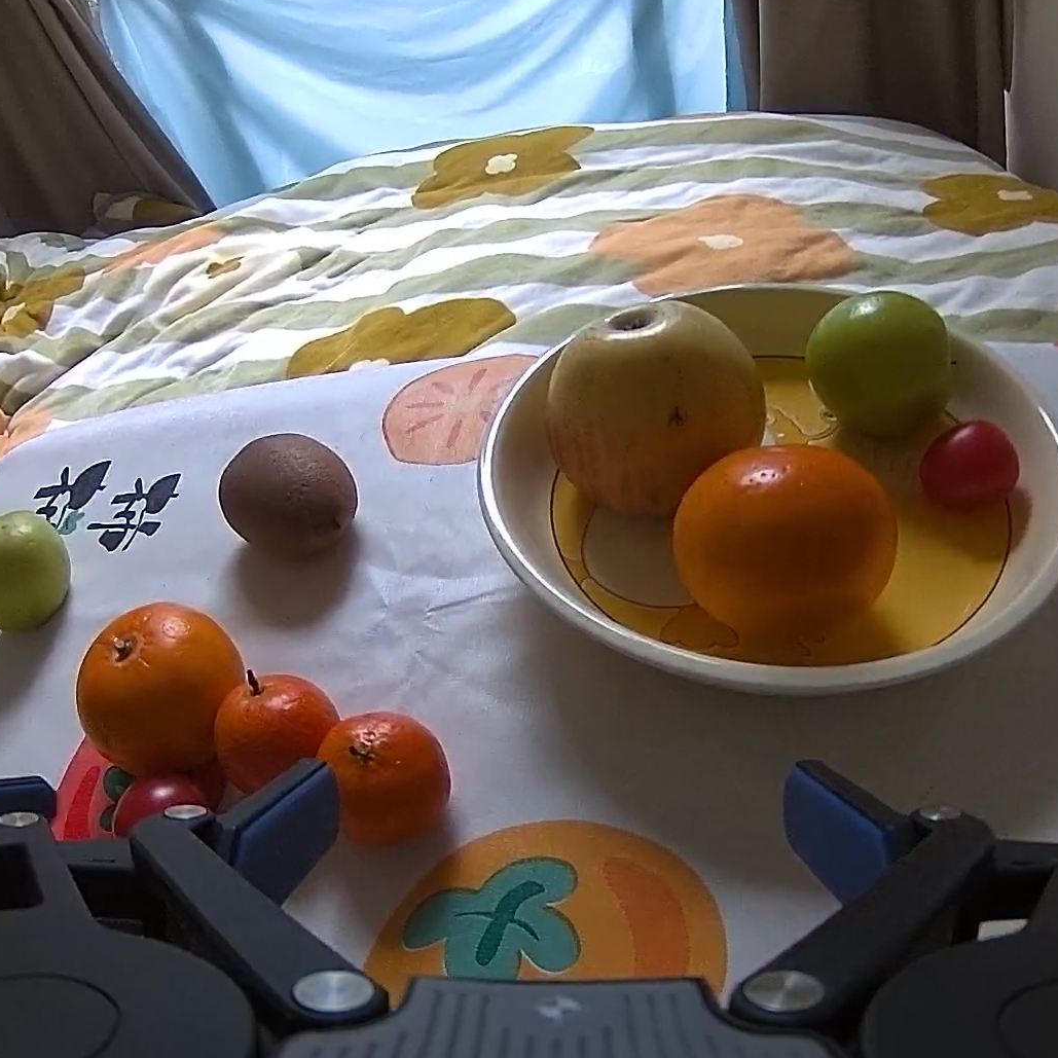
To fit around the tangerine near 782,538, the fingers should spread 2.4 inches.
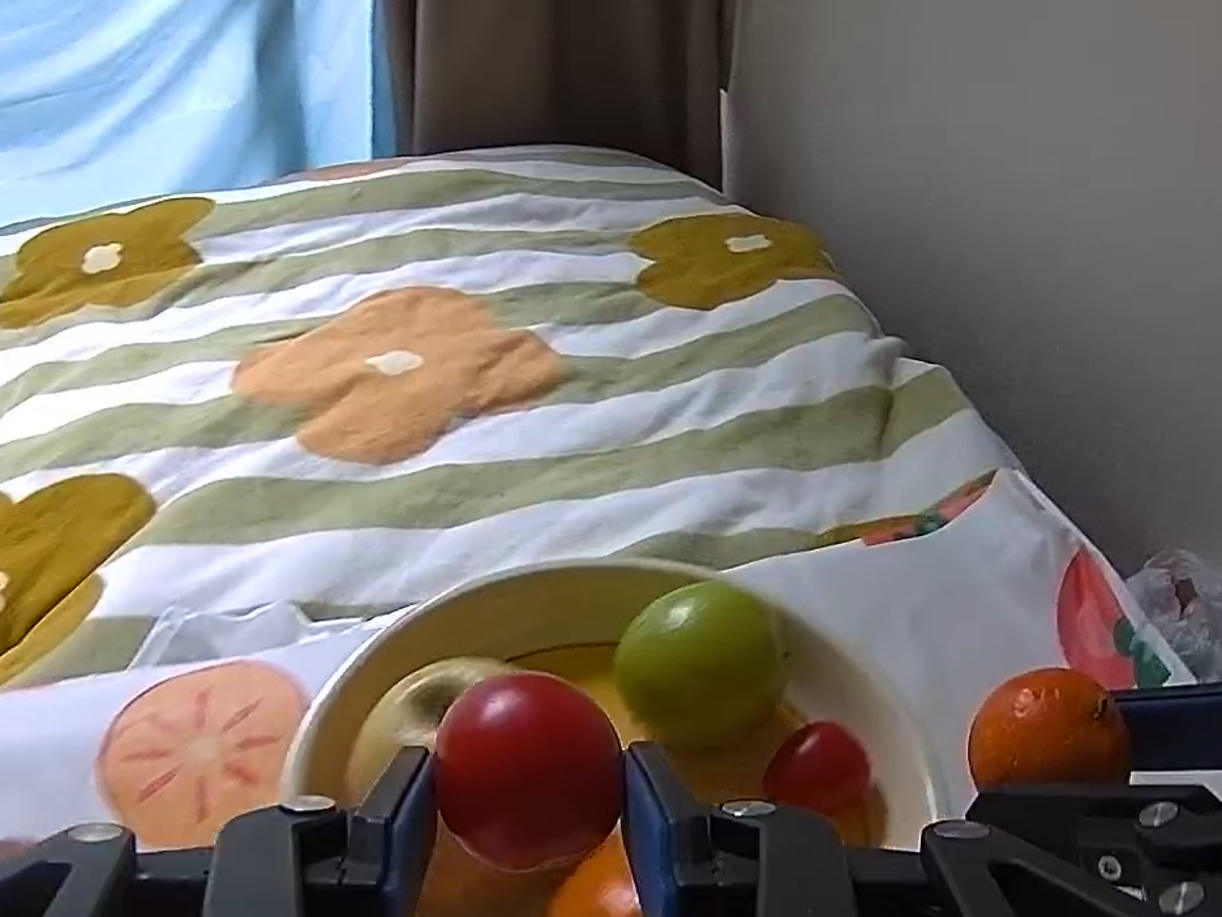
To fit around the green fruit near 703,660, the fingers should spread 2.1 inches.
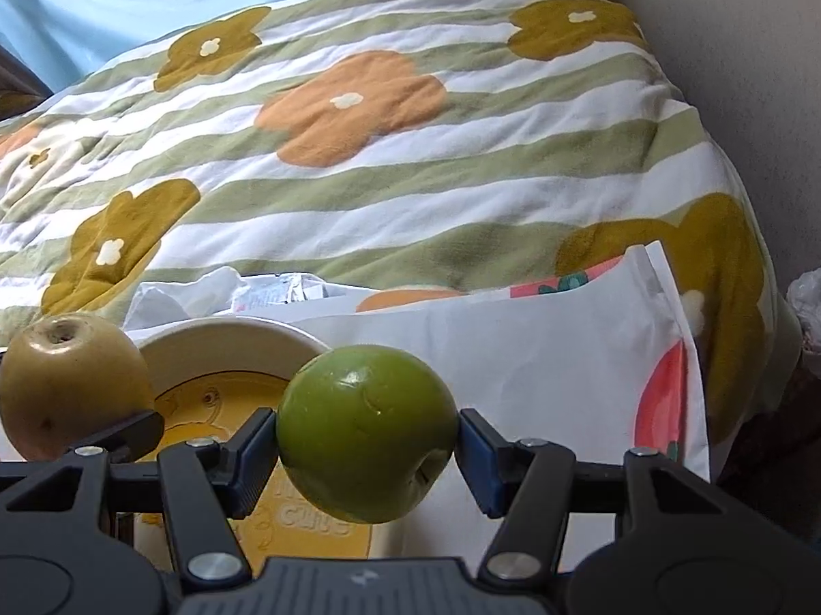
To fit around the smooth green fruit near 365,419, the fingers should spread 1.8 inches.
